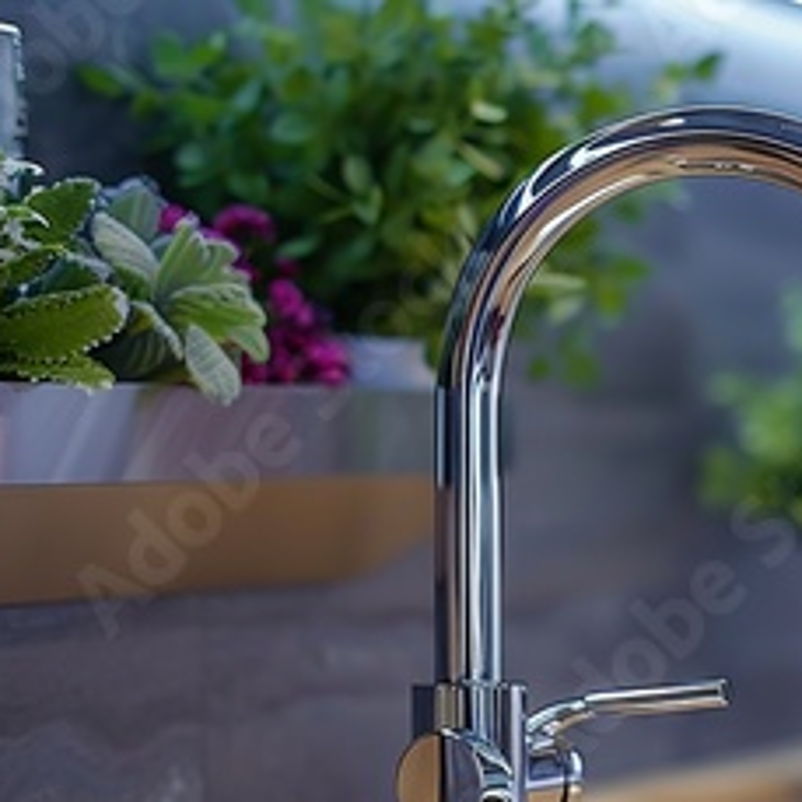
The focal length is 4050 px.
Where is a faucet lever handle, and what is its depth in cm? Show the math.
Location: (625, 705)
Endpoints: (527, 723), (723, 688)
Size in the image = √((723 - 527)² + (723 - 688)²) = 199 px
Physical size ≈ 8.1 cm
Distance from the camera = focal length × physical size / size in the image = 4050 × 8.1 / 199 = 164.8 cm
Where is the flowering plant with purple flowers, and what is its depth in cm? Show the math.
Location: (278, 302)
Endpoints: (222, 208), (323, 383)
Size in the image = √((323 - 222)² + (383 - 208)²) = 202 px
Physical size ≈ 8.5 cm
Distance from the camera = focal length × physical size / size in the image = 4050 × 8.5 / 202 = 170.4 cm
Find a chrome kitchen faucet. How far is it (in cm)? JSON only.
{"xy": [467, 688], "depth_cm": 159.7}
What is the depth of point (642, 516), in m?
2.19
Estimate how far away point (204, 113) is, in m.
1.74
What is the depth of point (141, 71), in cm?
177.2
